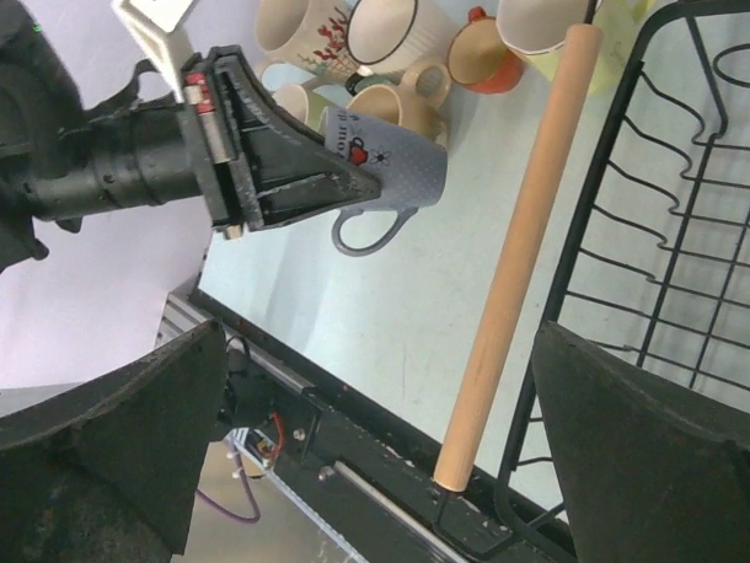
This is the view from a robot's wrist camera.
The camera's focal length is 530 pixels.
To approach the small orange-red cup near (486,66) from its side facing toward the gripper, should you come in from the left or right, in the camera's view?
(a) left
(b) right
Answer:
(a) left
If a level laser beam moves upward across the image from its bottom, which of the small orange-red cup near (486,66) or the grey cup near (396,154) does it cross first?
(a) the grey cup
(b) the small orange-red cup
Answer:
(a) the grey cup
